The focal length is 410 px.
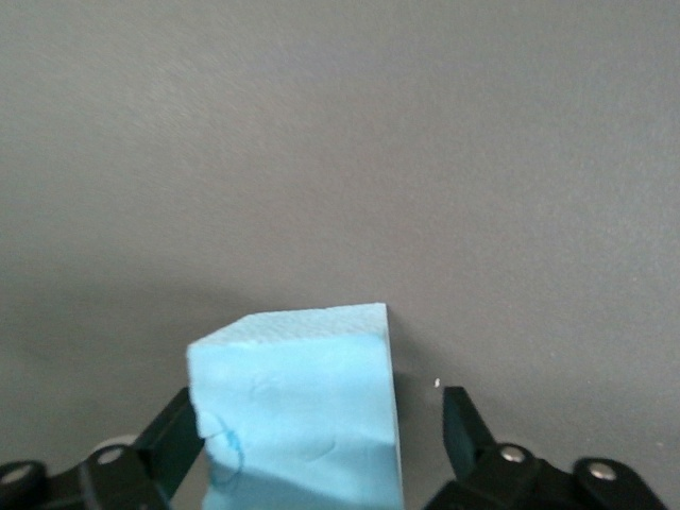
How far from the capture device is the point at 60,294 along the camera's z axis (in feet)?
0.60

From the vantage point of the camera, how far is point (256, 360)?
11.8 centimetres

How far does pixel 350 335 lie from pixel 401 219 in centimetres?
7.0

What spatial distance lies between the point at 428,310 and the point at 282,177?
83 mm

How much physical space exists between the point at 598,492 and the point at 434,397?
85mm

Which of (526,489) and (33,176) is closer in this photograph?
(526,489)

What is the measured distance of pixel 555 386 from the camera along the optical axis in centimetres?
16.9

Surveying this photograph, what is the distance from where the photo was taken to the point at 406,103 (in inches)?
6.68

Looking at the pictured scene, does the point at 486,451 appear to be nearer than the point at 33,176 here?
Yes

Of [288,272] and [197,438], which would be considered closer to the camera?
[197,438]

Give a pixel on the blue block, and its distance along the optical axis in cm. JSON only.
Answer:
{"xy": [302, 409], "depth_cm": 11.7}

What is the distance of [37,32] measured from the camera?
0.18 m

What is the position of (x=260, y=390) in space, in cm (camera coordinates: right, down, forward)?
(-2.4, 3.8, 11.8)

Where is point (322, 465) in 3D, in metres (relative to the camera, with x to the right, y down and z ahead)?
(-0.006, 0.060, 0.117)

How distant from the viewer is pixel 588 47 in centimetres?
16.4

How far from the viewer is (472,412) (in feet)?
0.42

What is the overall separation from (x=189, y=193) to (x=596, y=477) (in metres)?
0.17

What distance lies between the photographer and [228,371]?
0.12 metres
